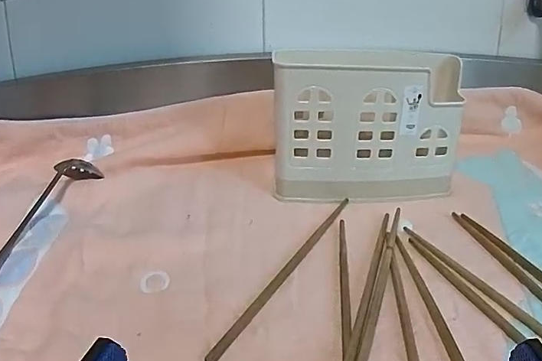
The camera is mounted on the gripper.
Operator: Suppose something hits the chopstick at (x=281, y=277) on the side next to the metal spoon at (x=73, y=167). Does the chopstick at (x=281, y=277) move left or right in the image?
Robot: right
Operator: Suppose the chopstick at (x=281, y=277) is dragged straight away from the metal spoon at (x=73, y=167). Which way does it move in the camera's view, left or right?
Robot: right
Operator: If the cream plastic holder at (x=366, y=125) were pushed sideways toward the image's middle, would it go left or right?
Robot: left
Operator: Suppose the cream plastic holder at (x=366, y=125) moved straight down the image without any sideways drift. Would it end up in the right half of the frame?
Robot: yes
